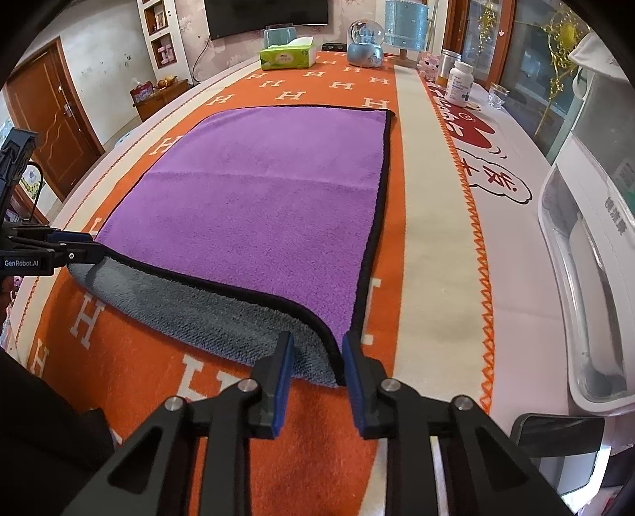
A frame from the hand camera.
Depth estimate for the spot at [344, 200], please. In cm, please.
20.2 centimeters from the camera.
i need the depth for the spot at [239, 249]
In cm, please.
Roughly 17.7 centimeters from the viewpoint.
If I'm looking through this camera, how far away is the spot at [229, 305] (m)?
Maybe 0.144 meters.
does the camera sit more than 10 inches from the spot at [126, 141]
yep
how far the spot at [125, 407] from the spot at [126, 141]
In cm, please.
~49.9 centimeters
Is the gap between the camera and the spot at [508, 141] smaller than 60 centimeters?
yep
